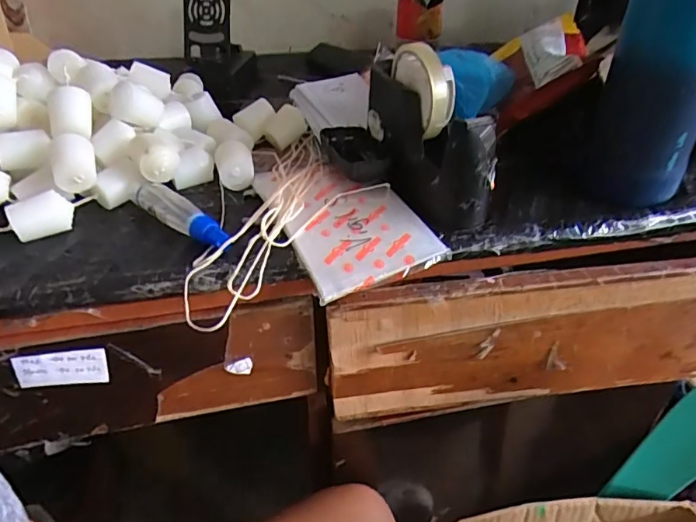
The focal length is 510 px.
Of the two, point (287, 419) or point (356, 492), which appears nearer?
point (356, 492)

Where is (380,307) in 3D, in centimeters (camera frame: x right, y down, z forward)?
(2.8, 4.0, 43.6)

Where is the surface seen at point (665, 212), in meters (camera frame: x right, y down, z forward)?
(0.308, -0.047, 0.492)

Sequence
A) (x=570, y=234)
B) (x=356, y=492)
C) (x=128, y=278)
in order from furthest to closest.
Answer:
(x=356, y=492), (x=570, y=234), (x=128, y=278)

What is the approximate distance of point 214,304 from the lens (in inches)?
16.91

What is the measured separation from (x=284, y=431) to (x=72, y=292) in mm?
732

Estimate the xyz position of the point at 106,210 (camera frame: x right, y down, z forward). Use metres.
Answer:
(-0.233, -0.048, 0.491)

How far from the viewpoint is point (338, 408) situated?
0.483 meters

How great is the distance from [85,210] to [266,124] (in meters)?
0.216

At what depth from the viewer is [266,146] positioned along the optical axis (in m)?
0.598

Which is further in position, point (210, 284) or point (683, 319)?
point (683, 319)

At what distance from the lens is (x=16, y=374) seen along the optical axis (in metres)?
0.413

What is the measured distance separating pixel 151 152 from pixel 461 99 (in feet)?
1.050

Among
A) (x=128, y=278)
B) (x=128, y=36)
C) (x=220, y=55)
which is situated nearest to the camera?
(x=128, y=278)

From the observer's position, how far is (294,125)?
1.973 ft

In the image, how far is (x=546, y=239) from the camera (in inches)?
18.50

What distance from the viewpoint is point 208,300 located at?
42.6 centimetres

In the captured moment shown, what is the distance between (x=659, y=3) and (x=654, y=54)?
0.042 meters

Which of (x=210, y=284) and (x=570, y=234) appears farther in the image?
(x=570, y=234)

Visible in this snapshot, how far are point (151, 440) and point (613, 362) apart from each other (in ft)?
3.045

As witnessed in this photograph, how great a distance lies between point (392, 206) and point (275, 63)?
563 millimetres

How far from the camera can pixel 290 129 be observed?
0.601 metres

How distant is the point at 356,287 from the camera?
412 millimetres
